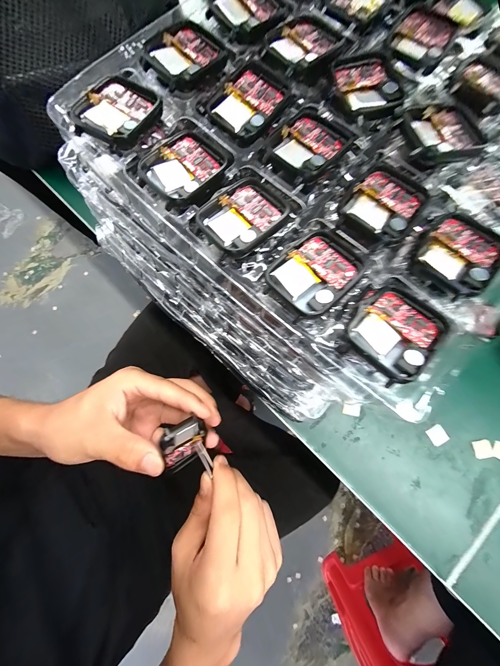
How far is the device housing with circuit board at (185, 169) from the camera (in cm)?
13.8
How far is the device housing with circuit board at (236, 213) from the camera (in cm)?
12.7
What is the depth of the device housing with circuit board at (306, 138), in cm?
13.5
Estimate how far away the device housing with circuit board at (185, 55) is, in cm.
14.5
